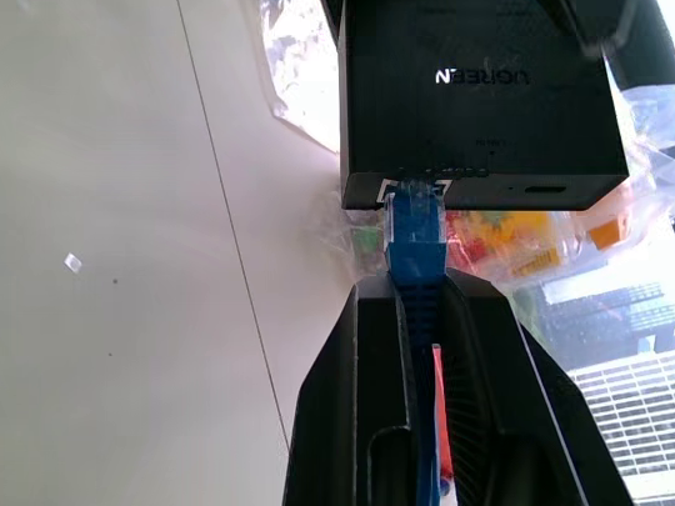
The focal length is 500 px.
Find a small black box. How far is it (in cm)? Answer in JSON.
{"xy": [468, 93], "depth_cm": 9.7}
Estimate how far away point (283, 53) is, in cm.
42.4
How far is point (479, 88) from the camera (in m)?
0.097
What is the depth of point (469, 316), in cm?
7.5
